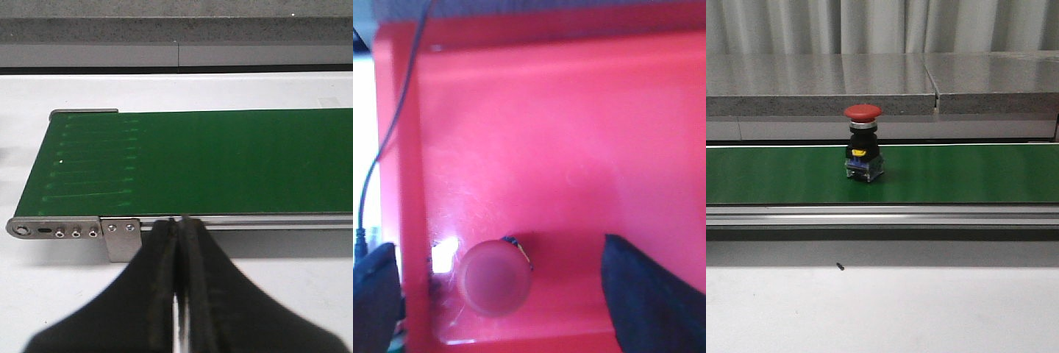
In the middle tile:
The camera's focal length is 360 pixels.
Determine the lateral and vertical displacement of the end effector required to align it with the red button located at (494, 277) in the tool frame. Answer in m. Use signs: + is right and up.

-0.004, -0.045

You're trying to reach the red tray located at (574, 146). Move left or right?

right

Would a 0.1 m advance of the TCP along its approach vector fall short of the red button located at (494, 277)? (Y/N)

N.

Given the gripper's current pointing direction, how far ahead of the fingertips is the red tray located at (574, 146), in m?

0.160

